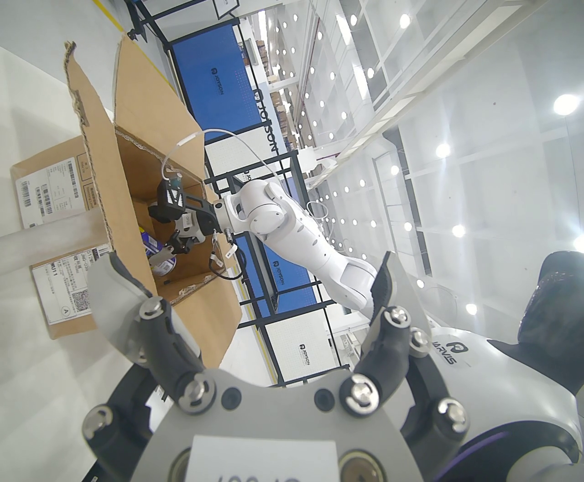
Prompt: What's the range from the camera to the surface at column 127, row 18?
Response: around 2.00 m

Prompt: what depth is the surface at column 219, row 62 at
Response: around 3.01 m

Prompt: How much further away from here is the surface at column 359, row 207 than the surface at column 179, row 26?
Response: around 2.98 m

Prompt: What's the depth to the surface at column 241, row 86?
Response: around 3.05 m

